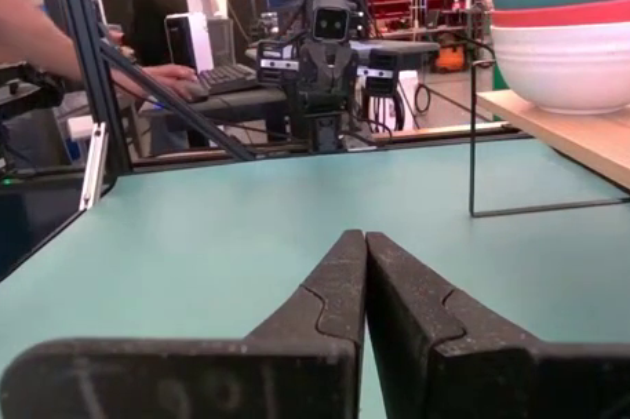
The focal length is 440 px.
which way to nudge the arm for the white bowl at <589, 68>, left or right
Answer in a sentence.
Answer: With respect to the fingers, the white bowl at <589, 68> is located on the right.
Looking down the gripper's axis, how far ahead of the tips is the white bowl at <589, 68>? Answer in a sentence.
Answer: To be level with the white bowl at <589, 68>, the gripper must still advance 23.7 centimeters.
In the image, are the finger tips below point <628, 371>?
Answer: No.
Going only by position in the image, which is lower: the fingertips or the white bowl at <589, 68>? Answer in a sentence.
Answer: The fingertips are lower in the image.
